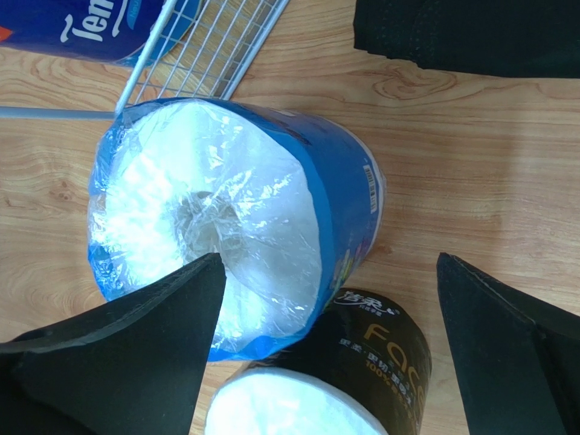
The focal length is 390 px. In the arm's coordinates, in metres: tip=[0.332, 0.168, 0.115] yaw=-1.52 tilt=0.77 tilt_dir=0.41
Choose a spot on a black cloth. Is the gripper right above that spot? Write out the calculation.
Black cloth: pixel (538, 38)
Where the gripper would land: (328, 261)
Gap right in the image: about 0.078 m
Gap up in the image: about 0.093 m
Image right, in the arm's axes = (cos(yaw), sin(yaw)) = (cos(-1.52), sin(-1.52)) = (0.051, -0.999)
Image up, in the arm's axes = (-sin(yaw), cos(yaw)) = (0.999, 0.051)
Move = gap right * image right + gap up * image up = 0.078 * (0.051, -0.999) + 0.093 * (0.999, 0.051) = (0.097, -0.073) m
Target = tip + move = (0.332, 0.168) + (0.097, -0.073) = (0.429, 0.095) m
Length of the move = sqrt(0.097^2 + (-0.073)^2) = 0.121 m
Lined up (within 0.02 m)? 0.121 >= 0.02, so no
